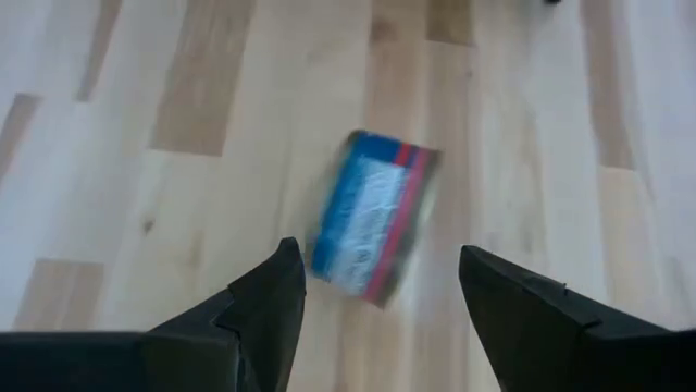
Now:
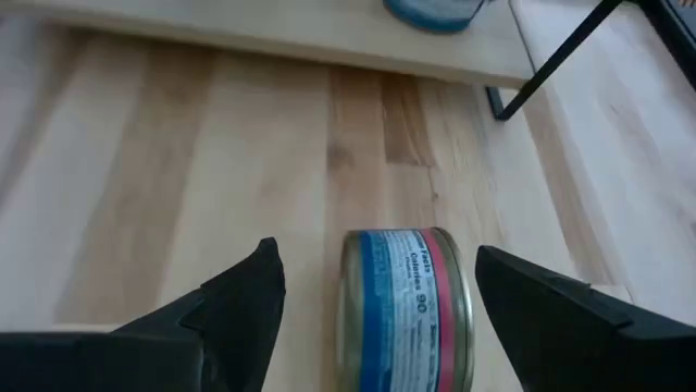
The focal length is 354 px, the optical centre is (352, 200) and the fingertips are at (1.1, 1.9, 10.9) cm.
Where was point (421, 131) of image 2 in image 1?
[466, 8]
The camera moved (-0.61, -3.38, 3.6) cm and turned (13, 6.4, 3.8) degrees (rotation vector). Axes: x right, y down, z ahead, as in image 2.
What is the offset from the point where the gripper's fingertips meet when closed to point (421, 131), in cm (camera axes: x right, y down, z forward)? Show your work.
Same point in image 1: (466, 8)
Lens distortion: small
With the camera's turn undone = (466, 8) rotated by (-13, -6.4, -3.8) degrees = (407, 101)
Parallax in y = 101 - 131 = -30 px
Pixels from centre = 101 - 200 = -99 px
Depth = (focal length * move down - pixels from centre * move ahead) / parallax = (354 * (-3.38) - (-99) * 3.6) / (-30) = (-1196.52 - (-356.4)) / (-30) = -840.12 / (-30) = 28.0 cm
Right of the camera = (x - centre x) * depth / focal length = (421 - 352) * 28.0 / 354 = 5.5 cm
Down from the camera = (y - centre y) * depth / focal length = (131 - 200) * 28.0 / 354 = -5.5 cm
Offset = (right, down, depth) - fingertips = (5.5, -5.5, 28.0) - (1.1, 1.9, 10.9) = (4.4, -7.4, 17.1) cm
Between the fingers? no
